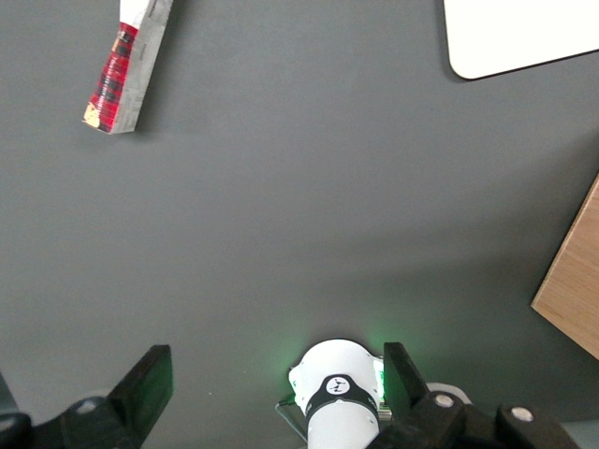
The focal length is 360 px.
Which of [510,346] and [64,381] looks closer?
[510,346]

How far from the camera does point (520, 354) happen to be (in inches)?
27.01

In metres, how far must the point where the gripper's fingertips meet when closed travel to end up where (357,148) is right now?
0.46

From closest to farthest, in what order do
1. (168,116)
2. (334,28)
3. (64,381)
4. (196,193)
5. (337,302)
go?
(334,28) → (168,116) → (196,193) → (337,302) → (64,381)

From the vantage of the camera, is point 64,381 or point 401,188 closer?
point 401,188

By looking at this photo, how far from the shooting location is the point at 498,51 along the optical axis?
52.6cm

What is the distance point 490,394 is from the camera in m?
0.72

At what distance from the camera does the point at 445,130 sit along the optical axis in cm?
56.6

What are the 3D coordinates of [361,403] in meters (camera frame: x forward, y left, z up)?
(0.563, -0.093, -0.271)

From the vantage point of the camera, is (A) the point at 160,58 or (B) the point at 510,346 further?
(B) the point at 510,346

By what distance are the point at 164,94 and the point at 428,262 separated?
1.691ft

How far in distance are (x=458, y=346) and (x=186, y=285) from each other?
520 mm

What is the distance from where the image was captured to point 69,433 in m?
0.09

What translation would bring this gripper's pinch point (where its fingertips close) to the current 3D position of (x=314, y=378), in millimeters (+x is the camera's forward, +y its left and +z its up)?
(459, -33, -204)

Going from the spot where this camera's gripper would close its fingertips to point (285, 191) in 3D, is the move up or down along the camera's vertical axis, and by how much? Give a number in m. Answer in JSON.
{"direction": "up", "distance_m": 0.116}

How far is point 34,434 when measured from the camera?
3.92 inches

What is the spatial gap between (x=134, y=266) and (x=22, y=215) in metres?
0.21

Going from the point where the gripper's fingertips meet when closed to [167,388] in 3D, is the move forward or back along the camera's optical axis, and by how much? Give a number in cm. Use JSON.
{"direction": "back", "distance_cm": 2.0}

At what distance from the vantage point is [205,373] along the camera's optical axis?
0.72m

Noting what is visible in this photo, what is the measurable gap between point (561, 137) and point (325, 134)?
0.37m

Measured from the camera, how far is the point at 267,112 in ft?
1.85

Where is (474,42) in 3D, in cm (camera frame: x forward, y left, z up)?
(52.4, -25.1, 27.2)

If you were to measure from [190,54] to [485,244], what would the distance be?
568 millimetres

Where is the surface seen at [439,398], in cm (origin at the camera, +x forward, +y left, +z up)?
(10.4, -4.0, -4.9)

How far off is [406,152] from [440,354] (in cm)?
39.1

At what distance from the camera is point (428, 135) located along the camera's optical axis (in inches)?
22.38

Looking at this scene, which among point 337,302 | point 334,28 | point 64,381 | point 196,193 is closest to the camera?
point 334,28
